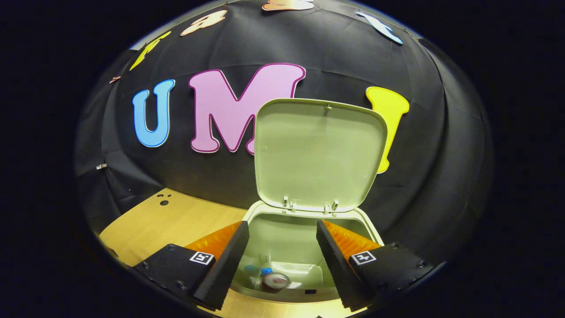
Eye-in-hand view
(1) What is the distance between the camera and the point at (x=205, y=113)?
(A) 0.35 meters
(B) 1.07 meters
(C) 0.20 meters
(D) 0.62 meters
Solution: (A) 0.35 meters
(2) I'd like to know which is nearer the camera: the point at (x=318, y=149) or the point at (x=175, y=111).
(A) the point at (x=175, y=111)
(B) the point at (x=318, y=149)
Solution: (B) the point at (x=318, y=149)
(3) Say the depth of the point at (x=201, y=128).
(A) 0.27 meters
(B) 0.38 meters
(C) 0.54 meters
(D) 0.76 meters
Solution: (B) 0.38 meters
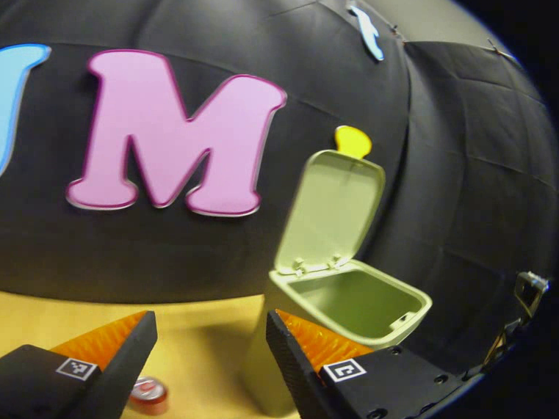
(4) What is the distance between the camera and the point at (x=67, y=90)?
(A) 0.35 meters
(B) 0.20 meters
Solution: (B) 0.20 meters
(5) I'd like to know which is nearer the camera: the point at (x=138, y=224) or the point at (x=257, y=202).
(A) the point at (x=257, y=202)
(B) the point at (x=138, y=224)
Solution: (B) the point at (x=138, y=224)
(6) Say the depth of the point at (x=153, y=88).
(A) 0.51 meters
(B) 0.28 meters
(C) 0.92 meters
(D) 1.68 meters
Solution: (B) 0.28 meters
